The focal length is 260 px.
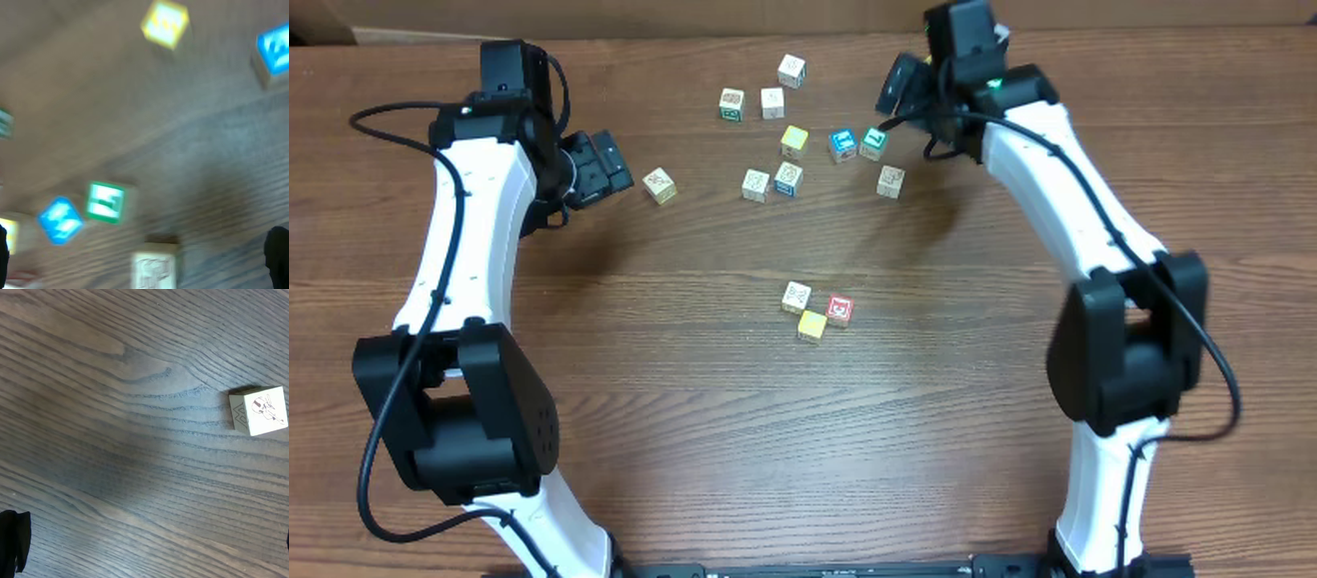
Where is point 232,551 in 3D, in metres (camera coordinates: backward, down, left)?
(-0.236, 0.108, -0.081)

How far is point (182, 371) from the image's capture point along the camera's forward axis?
209 millimetres

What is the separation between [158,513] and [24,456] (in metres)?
0.120

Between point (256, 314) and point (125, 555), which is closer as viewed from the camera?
point (256, 314)

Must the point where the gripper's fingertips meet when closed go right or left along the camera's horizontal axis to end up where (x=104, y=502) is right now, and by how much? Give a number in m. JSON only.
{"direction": "left", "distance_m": 0.034}

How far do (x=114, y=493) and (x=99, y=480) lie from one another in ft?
0.055

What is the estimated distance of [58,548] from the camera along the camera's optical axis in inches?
8.77

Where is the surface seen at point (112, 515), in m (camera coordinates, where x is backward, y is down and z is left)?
(-0.222, 0.070, 0.027)

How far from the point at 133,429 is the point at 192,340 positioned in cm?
8.6

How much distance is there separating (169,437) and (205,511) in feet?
0.244

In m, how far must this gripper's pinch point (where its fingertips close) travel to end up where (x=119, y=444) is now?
0.123

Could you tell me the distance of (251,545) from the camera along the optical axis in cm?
23.6

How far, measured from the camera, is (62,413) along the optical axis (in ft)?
0.678

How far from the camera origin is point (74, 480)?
0.705 feet

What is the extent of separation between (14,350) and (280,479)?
0.244 metres

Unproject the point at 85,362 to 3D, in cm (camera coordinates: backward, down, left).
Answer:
(-20.2, -5.5, 4.5)

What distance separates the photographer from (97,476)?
8.50 inches

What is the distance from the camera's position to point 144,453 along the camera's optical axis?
0.710ft

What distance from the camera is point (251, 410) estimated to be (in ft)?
0.613

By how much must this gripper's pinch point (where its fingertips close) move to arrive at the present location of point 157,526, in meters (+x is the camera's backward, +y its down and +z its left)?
(-0.132, 0.048, -0.011)

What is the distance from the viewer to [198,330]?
0.205 m

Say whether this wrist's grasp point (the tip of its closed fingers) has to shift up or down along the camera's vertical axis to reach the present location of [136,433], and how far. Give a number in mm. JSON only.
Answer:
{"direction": "up", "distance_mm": 34}

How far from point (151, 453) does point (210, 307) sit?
12.5 cm
